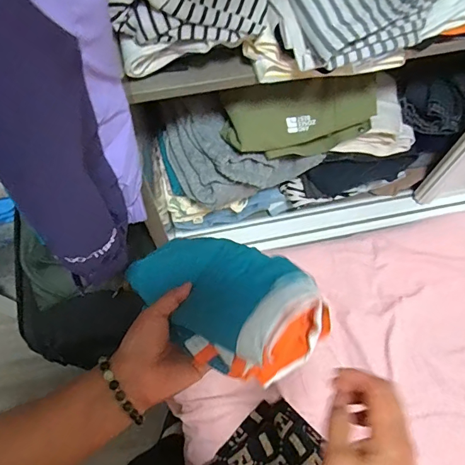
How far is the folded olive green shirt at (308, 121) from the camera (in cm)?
68.9
